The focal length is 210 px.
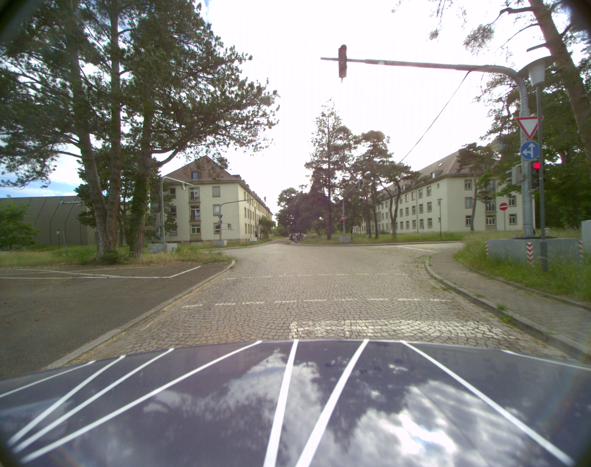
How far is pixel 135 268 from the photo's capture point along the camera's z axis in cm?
1078

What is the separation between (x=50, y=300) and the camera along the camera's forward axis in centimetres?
563

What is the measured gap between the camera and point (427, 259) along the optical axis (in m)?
11.9

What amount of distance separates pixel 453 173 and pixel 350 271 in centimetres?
4303

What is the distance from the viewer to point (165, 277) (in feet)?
28.8

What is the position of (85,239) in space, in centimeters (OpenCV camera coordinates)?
(-3980, 76, 3903)

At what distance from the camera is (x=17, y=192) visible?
481 inches

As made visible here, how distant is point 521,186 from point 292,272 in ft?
27.8

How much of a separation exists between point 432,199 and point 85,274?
53.0 metres

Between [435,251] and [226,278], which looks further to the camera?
[435,251]

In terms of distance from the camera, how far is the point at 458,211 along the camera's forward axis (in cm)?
3992

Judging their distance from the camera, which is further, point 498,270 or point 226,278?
point 226,278

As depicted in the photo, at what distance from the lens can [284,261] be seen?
506 inches

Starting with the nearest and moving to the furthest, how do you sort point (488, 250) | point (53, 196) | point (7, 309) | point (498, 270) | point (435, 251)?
point (7, 309), point (498, 270), point (488, 250), point (435, 251), point (53, 196)

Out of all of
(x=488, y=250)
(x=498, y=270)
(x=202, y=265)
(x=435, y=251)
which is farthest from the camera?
(x=435, y=251)

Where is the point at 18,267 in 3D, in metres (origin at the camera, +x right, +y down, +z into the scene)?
(-15.19, 1.72, 11.34)

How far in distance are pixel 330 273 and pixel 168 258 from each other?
33.7ft

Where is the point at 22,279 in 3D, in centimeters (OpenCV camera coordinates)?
(-1083, 174, 820)

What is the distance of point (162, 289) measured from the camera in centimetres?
686

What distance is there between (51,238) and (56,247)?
32.8ft

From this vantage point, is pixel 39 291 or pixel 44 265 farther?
pixel 44 265

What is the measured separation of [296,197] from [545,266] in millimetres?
45563

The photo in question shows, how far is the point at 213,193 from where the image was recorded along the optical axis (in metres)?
39.2
